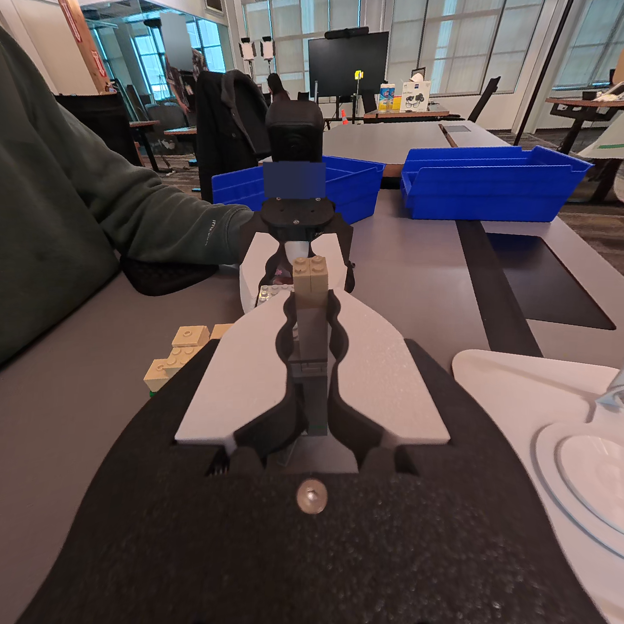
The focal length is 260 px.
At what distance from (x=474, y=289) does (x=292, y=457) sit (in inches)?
12.49

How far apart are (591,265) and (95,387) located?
66.4cm

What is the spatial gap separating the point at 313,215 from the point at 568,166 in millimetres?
501

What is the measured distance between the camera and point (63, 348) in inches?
12.12

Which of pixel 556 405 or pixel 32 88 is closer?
pixel 556 405

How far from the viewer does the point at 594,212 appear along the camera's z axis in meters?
2.326

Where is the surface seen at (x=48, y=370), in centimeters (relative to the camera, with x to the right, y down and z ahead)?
(-28.4, 6.3, 28.2)

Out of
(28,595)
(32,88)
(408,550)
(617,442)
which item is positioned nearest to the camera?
(408,550)

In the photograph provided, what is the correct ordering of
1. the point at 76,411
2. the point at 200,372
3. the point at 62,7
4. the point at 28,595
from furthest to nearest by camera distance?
1. the point at 62,7
2. the point at 76,411
3. the point at 28,595
4. the point at 200,372

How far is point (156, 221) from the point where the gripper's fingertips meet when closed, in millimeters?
363

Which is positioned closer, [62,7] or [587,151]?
[587,151]

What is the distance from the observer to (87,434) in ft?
0.738

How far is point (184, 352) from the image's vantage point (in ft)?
0.533

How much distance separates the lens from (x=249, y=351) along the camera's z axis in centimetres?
8.9

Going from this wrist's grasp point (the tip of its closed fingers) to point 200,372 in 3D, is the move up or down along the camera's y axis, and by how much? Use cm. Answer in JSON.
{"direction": "down", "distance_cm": 2.7}

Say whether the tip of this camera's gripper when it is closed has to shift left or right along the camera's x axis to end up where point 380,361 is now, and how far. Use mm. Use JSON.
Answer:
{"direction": "right", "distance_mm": 22}

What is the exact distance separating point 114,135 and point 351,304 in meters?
2.193

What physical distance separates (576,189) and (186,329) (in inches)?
161.01

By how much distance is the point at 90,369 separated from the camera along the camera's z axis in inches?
11.06

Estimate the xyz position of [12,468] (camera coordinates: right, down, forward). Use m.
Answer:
(-0.235, 0.123, 0.206)

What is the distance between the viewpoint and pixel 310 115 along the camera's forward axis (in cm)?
20.0

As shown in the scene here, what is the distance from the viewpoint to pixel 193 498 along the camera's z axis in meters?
0.049

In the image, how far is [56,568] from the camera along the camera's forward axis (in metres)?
0.044

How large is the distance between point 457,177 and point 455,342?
0.366 m

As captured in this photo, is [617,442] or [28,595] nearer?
[28,595]

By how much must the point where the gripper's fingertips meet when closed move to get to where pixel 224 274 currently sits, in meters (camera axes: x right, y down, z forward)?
(-0.140, -0.052, 0.276)

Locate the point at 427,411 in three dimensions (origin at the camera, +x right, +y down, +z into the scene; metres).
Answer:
(0.030, 0.026, 0.069)
